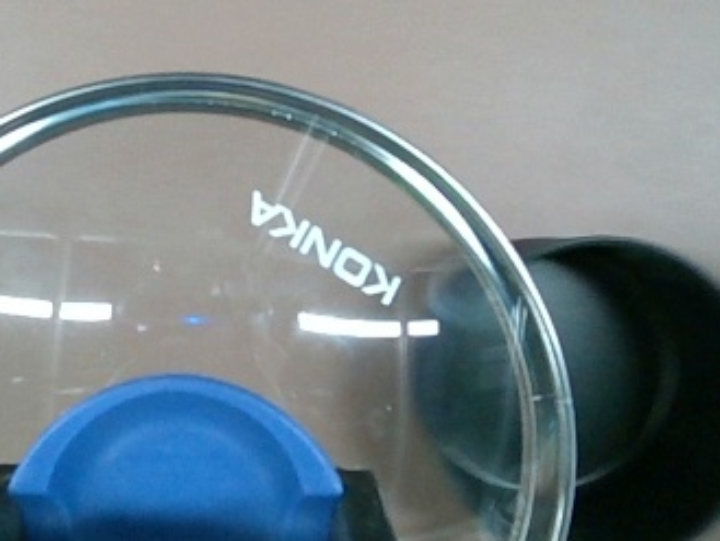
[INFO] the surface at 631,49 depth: 51.7 centimeters
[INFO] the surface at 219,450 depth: 14.4 centimeters
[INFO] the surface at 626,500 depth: 49.6 centimeters
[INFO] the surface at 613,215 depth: 52.5 centimeters
